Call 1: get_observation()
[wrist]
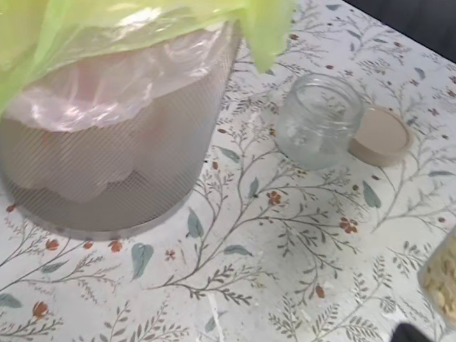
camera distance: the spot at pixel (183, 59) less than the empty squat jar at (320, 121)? Yes.
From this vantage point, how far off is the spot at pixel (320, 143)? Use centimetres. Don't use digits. Forty-six centimetres.
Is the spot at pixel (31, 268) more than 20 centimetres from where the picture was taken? Yes.
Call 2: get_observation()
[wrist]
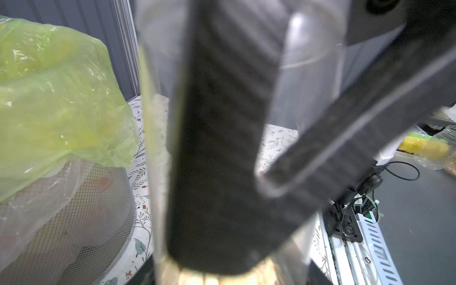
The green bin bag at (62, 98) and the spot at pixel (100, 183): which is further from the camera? The spot at pixel (100, 183).
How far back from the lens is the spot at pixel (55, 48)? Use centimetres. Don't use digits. Twenty centimetres.
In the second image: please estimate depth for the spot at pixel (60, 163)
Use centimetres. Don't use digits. Thirteen centimetres.
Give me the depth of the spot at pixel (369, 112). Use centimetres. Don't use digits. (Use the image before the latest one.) Fifty-four centimetres.
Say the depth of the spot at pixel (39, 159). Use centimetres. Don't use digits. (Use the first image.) Thirty centimetres.
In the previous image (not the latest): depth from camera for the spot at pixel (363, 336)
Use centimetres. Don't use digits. Thirty-nine centimetres.
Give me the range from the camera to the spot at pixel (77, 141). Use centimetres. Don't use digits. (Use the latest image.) Thirteen centimetres.
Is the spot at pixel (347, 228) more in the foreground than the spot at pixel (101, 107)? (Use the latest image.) No.
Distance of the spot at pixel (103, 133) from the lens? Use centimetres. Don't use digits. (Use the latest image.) Fifteen centimetres.
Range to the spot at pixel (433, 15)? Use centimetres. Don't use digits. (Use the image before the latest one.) Seventy-one centimetres.
